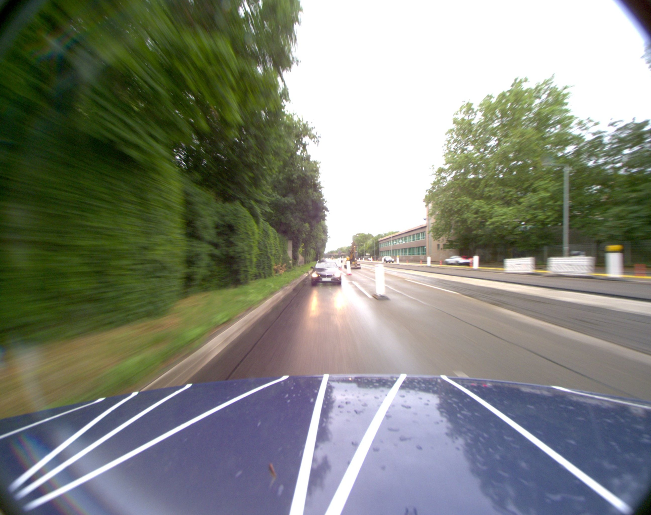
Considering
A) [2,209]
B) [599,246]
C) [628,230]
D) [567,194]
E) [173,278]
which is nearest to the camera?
[2,209]

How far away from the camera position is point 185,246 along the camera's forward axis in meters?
7.78

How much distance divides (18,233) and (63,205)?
0.70 metres

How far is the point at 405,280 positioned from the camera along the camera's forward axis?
1563cm

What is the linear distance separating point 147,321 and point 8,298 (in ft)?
7.37

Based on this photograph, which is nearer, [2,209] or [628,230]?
[2,209]

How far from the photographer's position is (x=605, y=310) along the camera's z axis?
6314 mm

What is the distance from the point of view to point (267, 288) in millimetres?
10959

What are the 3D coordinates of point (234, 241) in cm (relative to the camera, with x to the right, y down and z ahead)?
(-460, -95, 1139)

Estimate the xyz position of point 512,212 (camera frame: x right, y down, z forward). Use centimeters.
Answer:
(2196, -557, 2702)

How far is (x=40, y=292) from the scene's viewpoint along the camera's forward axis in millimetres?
3539

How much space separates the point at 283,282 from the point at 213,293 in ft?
14.8

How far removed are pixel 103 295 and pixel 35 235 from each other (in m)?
1.31

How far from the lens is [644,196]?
19283 mm

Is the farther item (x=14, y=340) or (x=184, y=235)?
(x=184, y=235)

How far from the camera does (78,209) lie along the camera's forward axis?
390 cm

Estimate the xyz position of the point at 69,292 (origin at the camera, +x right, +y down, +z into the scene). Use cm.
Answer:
(-433, 54, 384)

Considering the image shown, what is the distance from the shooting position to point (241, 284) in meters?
12.0

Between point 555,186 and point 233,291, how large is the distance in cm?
3775

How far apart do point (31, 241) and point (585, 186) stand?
39920 millimetres

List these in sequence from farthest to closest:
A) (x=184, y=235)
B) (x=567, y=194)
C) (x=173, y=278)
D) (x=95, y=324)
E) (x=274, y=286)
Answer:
(x=567, y=194)
(x=274, y=286)
(x=184, y=235)
(x=173, y=278)
(x=95, y=324)

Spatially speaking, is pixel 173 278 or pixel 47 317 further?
pixel 173 278

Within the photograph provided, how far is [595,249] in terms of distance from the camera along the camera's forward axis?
2491cm
